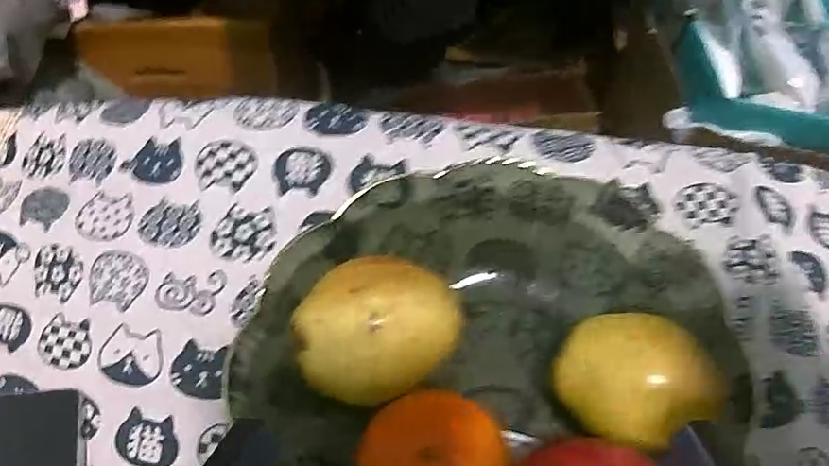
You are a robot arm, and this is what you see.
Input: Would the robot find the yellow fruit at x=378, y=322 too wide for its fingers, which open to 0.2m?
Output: No
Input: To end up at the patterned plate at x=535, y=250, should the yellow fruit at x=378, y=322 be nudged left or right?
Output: right
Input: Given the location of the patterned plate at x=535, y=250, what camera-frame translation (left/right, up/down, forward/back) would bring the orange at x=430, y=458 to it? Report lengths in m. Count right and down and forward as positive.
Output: 0.055, -0.089, 0.113
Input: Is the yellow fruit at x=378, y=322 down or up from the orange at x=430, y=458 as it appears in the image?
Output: up
